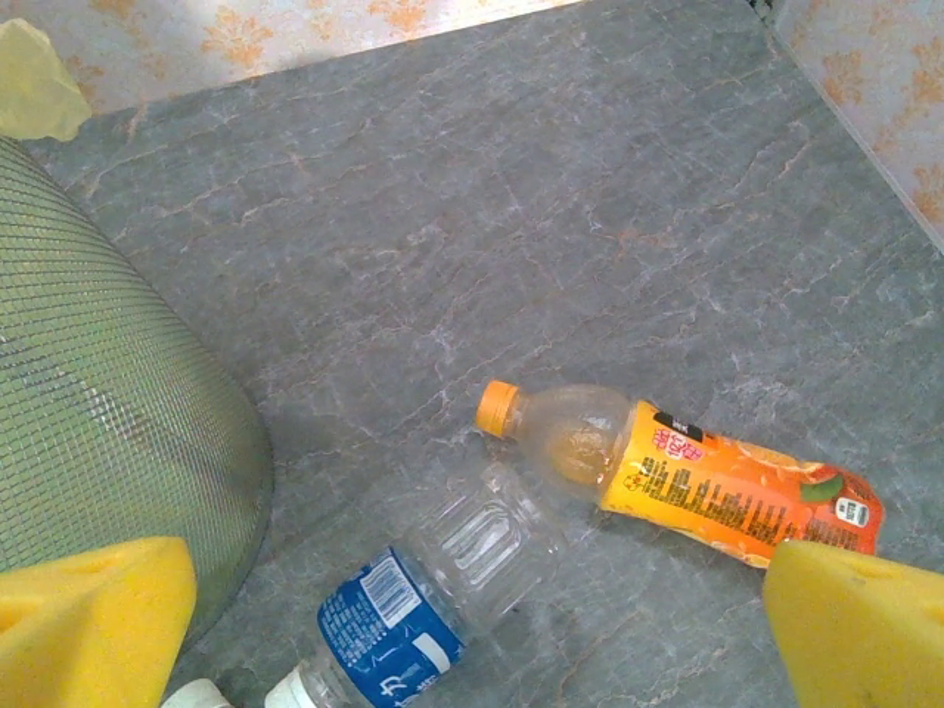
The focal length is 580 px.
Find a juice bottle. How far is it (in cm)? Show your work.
Location: (686, 472)
Edge pixels: (478, 407), (877, 544)
Span in the image = sqrt((877 - 478)^2 + (544 - 407)^2) = 422 px
Actual span ≈ 20.2 cm
Distance = focal length * actual span / span in the image = 580 * 20.2 / 422 = 27.8 cm
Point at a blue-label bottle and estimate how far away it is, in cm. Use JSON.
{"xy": [391, 627], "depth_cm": 25.8}
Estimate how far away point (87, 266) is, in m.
0.196
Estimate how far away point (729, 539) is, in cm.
28.4
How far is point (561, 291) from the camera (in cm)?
40.1
